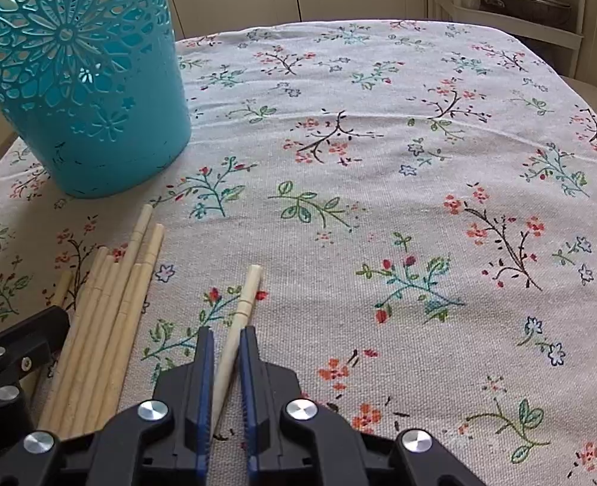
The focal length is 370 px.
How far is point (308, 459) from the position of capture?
68 millimetres

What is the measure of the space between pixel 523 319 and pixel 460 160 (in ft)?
0.304

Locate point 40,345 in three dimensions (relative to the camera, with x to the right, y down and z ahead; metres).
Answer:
(-0.092, 0.038, 0.105)

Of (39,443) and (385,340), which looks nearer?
(39,443)

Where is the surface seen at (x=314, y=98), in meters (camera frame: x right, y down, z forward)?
(0.013, -0.096, 0.234)

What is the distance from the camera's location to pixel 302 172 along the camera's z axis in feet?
0.612

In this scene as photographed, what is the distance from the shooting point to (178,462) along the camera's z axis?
0.062 metres

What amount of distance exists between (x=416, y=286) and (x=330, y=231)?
4.5 cm

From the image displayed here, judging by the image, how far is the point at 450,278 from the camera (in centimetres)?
13.9

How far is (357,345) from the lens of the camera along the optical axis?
0.413 feet

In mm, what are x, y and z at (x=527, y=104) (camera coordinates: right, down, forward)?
(171, -98, 215)

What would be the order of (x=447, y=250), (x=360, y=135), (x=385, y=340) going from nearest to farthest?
1. (x=385, y=340)
2. (x=447, y=250)
3. (x=360, y=135)

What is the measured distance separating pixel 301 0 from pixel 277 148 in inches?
36.37

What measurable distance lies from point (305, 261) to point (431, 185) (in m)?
0.076

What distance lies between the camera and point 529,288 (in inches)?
5.14

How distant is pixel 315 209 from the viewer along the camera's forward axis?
170 millimetres

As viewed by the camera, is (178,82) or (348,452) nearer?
(348,452)

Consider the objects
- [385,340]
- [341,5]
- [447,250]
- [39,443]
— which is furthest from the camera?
[341,5]

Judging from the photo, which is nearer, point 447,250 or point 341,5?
point 447,250

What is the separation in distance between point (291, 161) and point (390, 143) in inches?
2.22

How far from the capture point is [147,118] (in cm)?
17.4

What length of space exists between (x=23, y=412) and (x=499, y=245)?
7.28 inches

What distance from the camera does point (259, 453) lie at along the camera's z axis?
68mm
